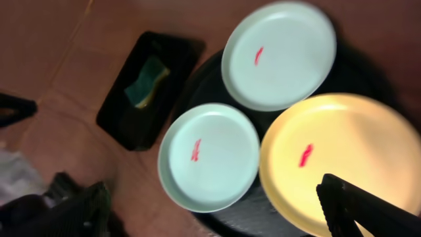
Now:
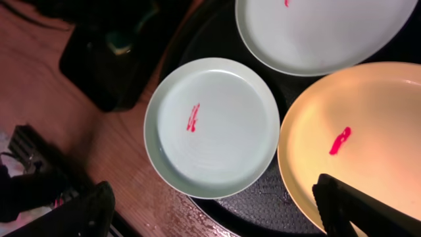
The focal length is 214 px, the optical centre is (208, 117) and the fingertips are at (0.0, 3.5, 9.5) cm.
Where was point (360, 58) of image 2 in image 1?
[309, 92]
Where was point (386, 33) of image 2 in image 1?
[322, 74]
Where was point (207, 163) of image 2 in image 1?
[207, 185]
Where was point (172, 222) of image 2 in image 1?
out of view
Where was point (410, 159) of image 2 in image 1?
[357, 163]
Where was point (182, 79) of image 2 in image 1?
[187, 121]
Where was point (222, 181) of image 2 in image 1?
[218, 198]
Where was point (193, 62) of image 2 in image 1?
[194, 108]
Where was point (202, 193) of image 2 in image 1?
[202, 208]
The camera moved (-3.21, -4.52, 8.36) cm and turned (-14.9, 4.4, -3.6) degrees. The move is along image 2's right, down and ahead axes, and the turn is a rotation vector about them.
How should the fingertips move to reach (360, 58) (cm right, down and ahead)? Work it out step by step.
Match in image 1: (309, 92)
Lens distortion: small
Corrected for the turn = (309, 92) rotated by (14.9, -4.4, 3.6) degrees = (298, 41)
Parallax in x = 298 − 360 = -62 px
Pixels from centre = 298 − 208 = 90 px
Depth = (focal length × move right − pixels from centre × move ahead) ÷ parallax = (214 × (-3.21) − 90 × 8.36) ÷ (-62) = (-686.94 − 752.4) ÷ (-62) = -1439.34 ÷ (-62) = 23.2 cm
Right of the camera ≈ 16.7 cm
Down from the camera ≈ -6.5 cm
From the fingertips = (right, down, depth) − fingertips = (16.7, -6.5, 23.2) − (0.0, 3.5, 9.5) = (16.7, -10.0, 13.7) cm
Between the fingers? no
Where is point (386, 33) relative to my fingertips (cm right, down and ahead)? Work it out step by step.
Match in image 1: (322, 74)
Lens distortion: small
Corrected for the turn = (322, 74) rotated by (14.9, -4.4, 3.6) degrees = (315, 22)
Parallax in x = 315 − 386 = -71 px
Pixels from centre = 315 − 208 = 107 px
Depth = (focal length × move right − pixels from centre × move ahead) ÷ parallax = (214 × (-3.21) − 107 × 8.36) ÷ (-71) = (-686.94 − 894.52) ÷ (-71) = -1581.46 ÷ (-71) = 22.3 cm
Right of the camera ≈ 18.8 cm
Down from the camera ≈ -8.9 cm
From the fingertips = (right, down, depth) − fingertips = (18.8, -8.9, 22.3) − (0.0, 3.5, 9.5) = (18.8, -12.4, 12.8) cm
Between the fingers? no
